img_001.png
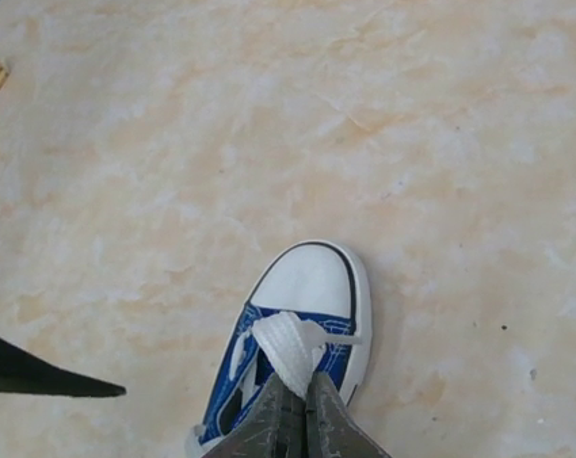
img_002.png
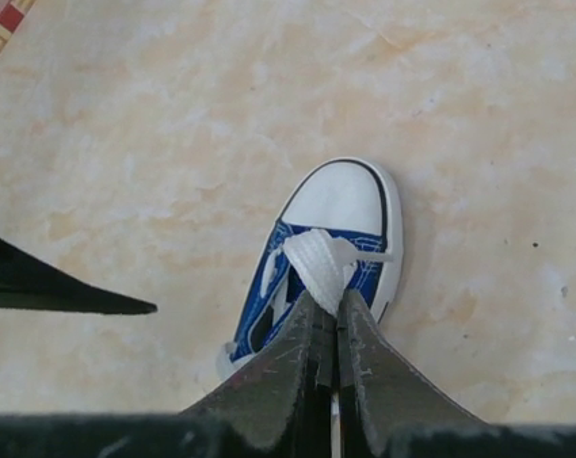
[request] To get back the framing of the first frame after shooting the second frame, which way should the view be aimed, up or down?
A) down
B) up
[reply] B
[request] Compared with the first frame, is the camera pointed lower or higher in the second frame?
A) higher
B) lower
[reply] B
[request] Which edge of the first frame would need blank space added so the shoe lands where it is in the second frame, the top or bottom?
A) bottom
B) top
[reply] A
